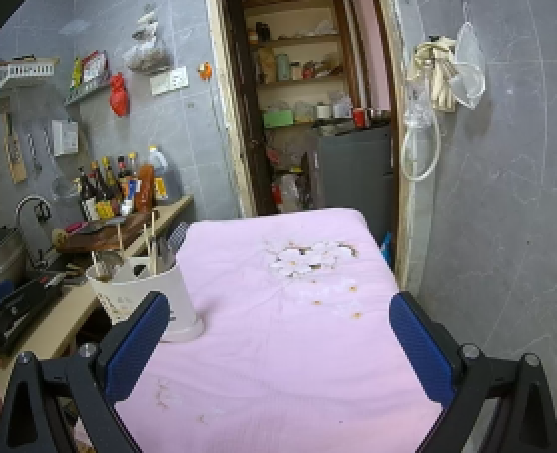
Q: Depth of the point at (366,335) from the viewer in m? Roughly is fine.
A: 0.3
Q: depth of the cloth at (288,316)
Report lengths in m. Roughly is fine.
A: 0.4
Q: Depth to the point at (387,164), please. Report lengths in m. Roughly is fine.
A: 1.4
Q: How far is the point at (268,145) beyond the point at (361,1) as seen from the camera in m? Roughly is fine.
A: 0.8
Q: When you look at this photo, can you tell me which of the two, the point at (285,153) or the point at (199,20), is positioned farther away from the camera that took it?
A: point at (285,153)
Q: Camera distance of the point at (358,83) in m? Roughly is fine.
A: 1.9
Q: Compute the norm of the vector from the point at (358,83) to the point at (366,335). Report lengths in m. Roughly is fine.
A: 2.1
